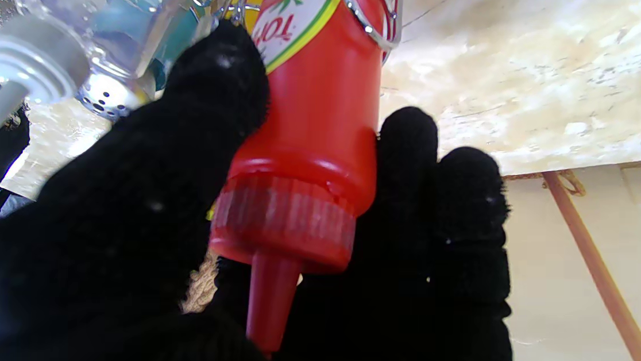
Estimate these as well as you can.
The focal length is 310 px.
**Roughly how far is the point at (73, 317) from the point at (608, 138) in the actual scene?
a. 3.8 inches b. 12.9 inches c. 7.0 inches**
b.

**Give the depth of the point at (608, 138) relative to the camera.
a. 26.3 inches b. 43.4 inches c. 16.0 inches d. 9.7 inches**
d.

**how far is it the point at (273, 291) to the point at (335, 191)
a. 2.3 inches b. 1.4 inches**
b.

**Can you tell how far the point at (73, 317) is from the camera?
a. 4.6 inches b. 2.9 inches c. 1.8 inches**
c.

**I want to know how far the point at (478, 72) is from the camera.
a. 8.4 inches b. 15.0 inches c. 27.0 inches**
a.

